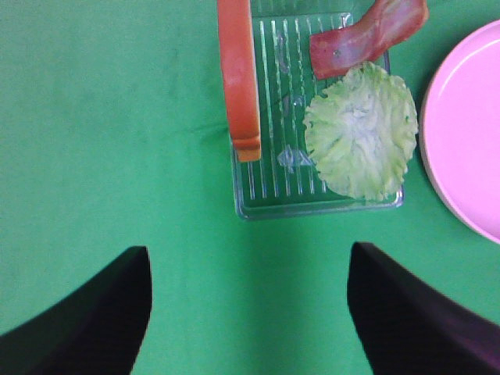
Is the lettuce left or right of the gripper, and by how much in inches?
Lining my fingers up with the lettuce takes a sideways move of 4.1 inches to the right.

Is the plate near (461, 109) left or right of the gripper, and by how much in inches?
Lining my fingers up with the plate near (461, 109) takes a sideways move of 7.8 inches to the right.

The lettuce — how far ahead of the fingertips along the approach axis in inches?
For the fingertips to be even with the lettuce, the arm must advance 9.0 inches.

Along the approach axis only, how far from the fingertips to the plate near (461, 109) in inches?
The axial distance from the jaws to the plate near (461, 109) is 9.8 inches.

